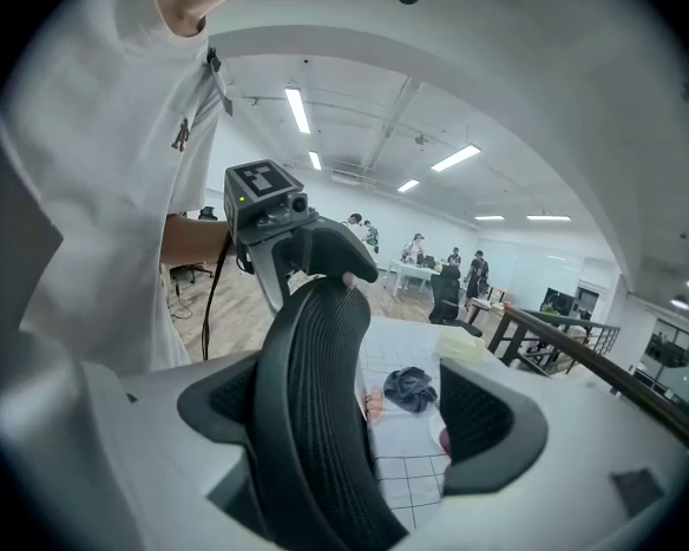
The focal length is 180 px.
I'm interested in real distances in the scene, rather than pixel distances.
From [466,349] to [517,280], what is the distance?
5.52 m

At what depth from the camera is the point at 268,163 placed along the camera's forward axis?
195 mm

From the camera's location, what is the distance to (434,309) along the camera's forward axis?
194.4 cm

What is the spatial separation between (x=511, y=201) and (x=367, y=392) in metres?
6.54

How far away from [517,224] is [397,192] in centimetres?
396.7

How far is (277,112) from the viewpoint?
266.5 cm

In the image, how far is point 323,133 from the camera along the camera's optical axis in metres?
3.44

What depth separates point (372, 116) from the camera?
2.21m

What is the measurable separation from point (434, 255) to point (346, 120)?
4.54 m

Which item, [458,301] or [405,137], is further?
[405,137]

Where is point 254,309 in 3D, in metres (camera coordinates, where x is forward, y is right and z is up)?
(2.065, -1.108, -0.422)

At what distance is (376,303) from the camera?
10.478 ft

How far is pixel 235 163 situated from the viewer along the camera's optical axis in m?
3.12

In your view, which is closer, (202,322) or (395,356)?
(395,356)

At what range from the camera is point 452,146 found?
2.32 m

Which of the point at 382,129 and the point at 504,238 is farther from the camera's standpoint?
the point at 504,238

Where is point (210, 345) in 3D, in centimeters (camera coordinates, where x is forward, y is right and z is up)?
(130.0, -115.6, -60.3)

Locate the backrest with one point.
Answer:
(312,421)
